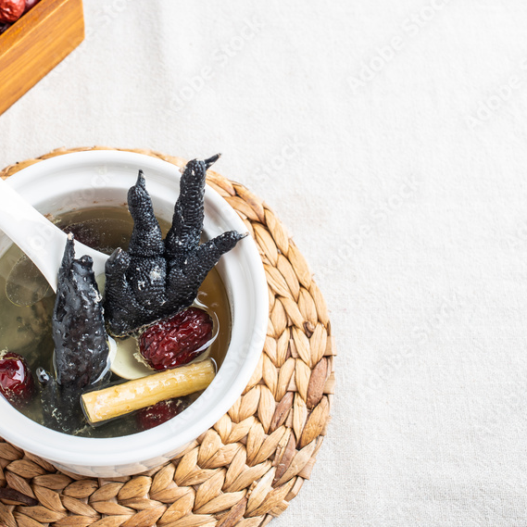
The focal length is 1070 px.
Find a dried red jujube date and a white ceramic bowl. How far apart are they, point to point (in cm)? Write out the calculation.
Dried red jujube date: at (176, 339), depth ≈ 44.6 cm
White ceramic bowl: at (61, 198), depth ≈ 44.8 cm
Offset in the image plane ≈ 7.6 cm
Depth offset = 44.8 - 44.6 = 0.2 cm
Total distance = √(offset in the image plane² + depth offset²) = √(7.6² + 0.2²) = 7.6 cm
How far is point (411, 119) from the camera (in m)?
0.621
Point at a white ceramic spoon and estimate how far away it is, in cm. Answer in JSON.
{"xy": [7, 216], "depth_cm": 42.6}
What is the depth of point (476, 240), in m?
0.592
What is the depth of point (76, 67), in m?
0.631
